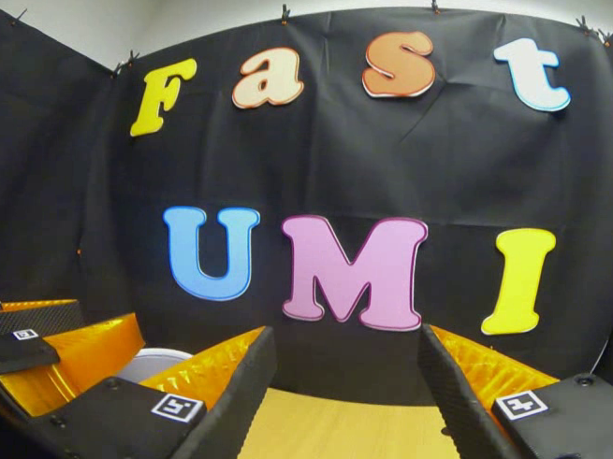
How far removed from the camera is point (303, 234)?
2.068 ft

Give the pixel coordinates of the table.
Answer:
(350, 451)

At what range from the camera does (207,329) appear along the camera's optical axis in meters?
0.726

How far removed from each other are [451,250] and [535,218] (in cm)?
19.8

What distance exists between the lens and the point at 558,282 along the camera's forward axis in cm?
45.6

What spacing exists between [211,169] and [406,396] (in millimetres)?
785

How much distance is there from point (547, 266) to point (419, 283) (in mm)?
284

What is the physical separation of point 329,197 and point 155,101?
2.332 feet

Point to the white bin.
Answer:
(154,365)

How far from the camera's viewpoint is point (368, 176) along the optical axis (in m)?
0.582

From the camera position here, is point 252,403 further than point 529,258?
No

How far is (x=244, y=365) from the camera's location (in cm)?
10.8

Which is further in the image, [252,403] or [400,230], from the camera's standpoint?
[400,230]

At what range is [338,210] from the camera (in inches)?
23.85

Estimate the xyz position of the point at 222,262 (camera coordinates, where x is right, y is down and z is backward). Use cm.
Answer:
(-20.4, 9.1, -70.3)

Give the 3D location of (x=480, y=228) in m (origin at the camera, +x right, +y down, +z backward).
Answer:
(0.338, 0.004, -0.515)

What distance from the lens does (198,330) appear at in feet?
2.415

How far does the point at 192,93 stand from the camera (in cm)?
76.2

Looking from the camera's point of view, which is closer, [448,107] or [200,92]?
[448,107]
